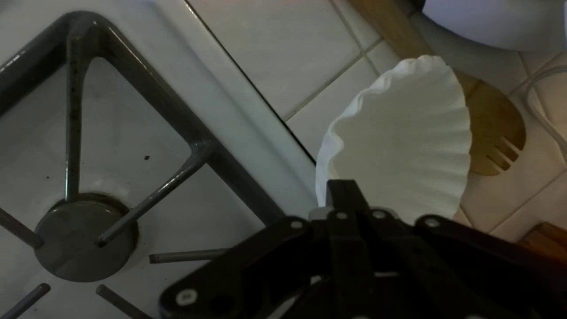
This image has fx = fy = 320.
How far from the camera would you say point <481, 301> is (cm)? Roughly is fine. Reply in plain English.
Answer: The z-distance from the camera to point <481, 301> is 8 centimetres.
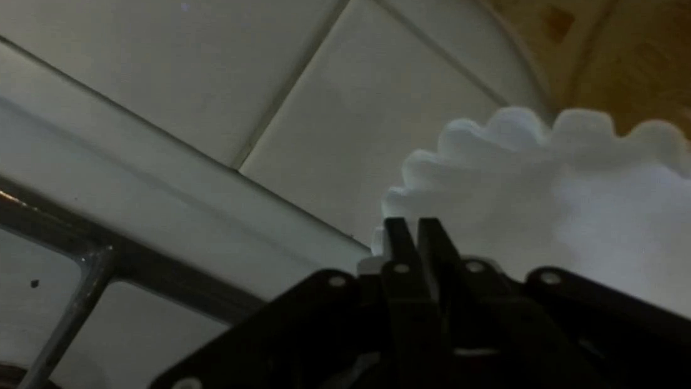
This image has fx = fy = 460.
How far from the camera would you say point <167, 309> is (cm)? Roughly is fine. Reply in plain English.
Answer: The z-distance from the camera to point <167, 309> is 22 centimetres.
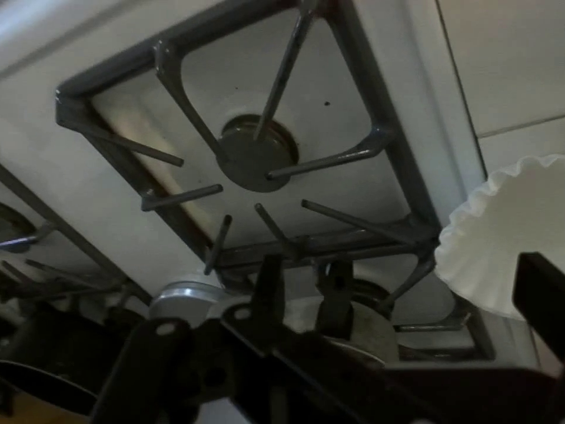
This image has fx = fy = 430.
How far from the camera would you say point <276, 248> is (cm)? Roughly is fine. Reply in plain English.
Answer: The z-distance from the camera to point <276, 248> is 44 centimetres.
